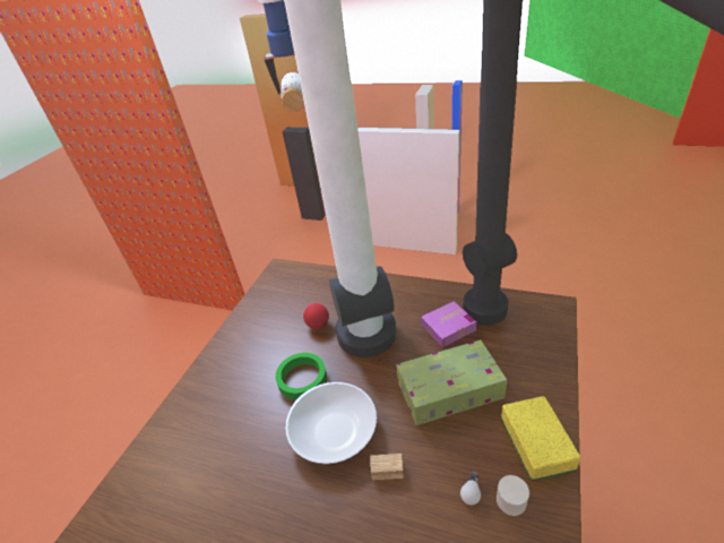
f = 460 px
What's the camera depth reading for the bulb seen at (471, 490)? Reply in plain English.
Answer: About 67 centimetres.
Estimate the distance between the camera and the box seen at (448, 324). Reply in plain English.
Answer: 94 centimetres.
Could you estimate how far the sponge seen at (540, 439) is from the camera? Reply in plain English.
Answer: Depth: 71 centimetres.
closest to cam between the spot at (312, 187) and the spot at (684, 369)? Reply in plain English.
Answer: the spot at (684, 369)
What distance is the spot at (511, 272) from the camera at? Reply in plain English.
Answer: Estimated at 244 centimetres.
